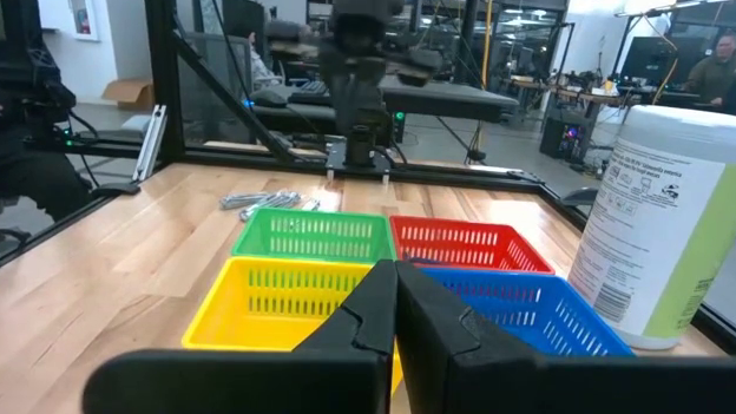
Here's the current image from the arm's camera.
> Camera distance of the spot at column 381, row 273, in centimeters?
Around 9.4 cm.
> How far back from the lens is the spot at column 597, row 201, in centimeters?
About 37.6 cm.
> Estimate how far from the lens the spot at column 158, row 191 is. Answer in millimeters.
Looks like 602 mm.
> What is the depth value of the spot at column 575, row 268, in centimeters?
That's 40.2 cm.
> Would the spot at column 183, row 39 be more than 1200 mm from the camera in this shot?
no
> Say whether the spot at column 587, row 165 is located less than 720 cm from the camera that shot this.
yes
